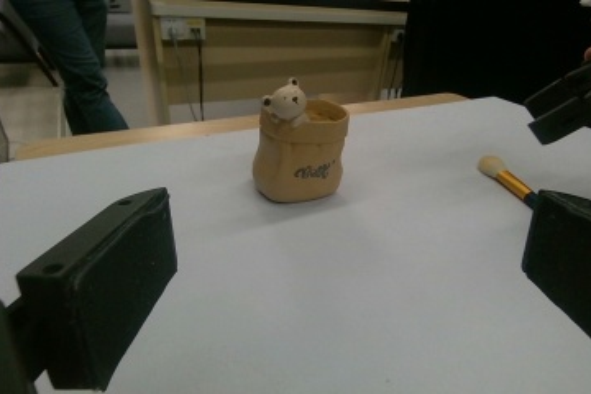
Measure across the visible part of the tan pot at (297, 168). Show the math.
Physical size ≈ 7.0 cm
Edge pixels: (260, 146), (340, 156)
Apparent size = √((340 - 260)² + (156 - 146)²) = 81 px
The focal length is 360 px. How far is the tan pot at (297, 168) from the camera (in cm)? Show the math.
Depth = focal length · physical size / apparent size = 360 · 7.0 / 81 = 31.1 cm
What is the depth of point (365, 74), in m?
1.980
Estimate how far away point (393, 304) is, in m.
0.232
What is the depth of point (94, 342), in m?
0.062
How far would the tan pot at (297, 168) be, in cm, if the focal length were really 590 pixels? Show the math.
Depth = focal length · physical size / apparent size = 590 · 7.0 / 81 = 51.0 cm
